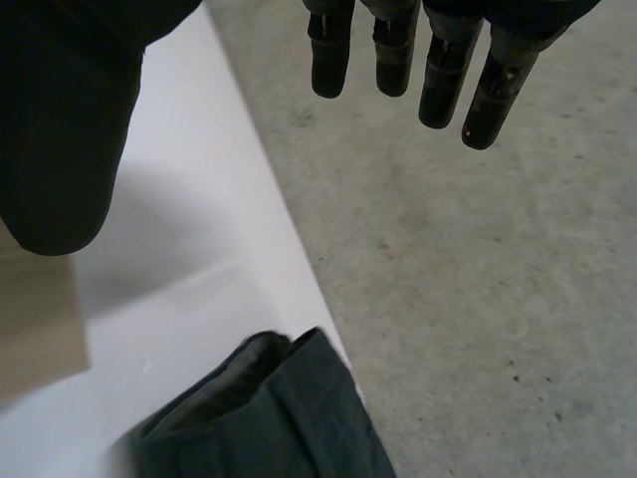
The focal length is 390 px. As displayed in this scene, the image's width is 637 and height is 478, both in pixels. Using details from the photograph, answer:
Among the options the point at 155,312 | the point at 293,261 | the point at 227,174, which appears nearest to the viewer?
the point at 155,312

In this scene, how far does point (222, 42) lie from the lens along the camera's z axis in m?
0.542

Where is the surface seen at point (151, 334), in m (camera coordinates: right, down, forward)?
(-0.089, 0.054, 0.213)

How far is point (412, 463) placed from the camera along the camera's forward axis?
57.6 cm

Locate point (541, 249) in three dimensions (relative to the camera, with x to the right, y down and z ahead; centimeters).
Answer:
(28.9, 1.7, 49.6)

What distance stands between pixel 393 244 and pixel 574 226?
0.734 ft

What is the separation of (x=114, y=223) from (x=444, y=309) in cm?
44.0

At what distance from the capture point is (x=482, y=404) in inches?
21.30

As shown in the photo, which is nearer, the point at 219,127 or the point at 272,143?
the point at 219,127

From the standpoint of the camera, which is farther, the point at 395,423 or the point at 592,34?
the point at 395,423

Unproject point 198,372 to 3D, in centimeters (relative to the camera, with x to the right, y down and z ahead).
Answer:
(-7.0, 8.3, 23.6)

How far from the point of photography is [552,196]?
48.5cm

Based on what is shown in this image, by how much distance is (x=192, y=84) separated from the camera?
0.391m

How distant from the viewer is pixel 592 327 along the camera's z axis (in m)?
0.497

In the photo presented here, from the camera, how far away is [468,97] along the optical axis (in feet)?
1.599

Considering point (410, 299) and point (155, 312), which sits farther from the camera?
point (410, 299)

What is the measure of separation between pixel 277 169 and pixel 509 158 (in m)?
0.303

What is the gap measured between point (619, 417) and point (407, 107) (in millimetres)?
489

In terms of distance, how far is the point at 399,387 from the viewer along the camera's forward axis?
56.3cm

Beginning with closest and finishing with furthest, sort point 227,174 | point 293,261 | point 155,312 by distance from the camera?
point 155,312, point 227,174, point 293,261

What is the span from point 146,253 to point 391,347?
1.353 ft

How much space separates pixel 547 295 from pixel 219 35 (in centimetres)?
56.2

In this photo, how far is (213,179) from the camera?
35.5 centimetres
